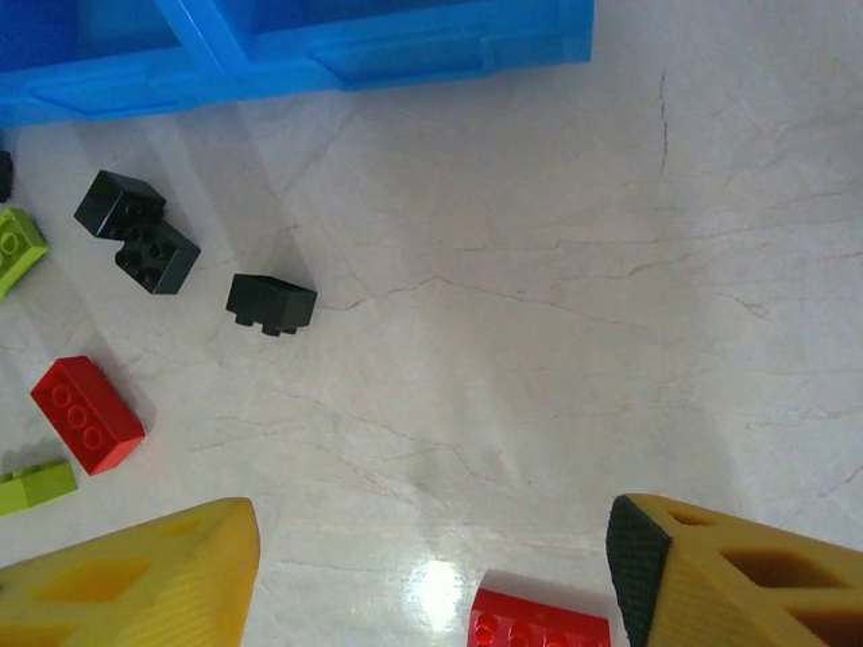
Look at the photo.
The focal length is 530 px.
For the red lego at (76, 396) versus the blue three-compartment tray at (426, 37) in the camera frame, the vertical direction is down.
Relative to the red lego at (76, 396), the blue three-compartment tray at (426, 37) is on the right in the image.
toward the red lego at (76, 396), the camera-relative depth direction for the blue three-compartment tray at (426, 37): farther
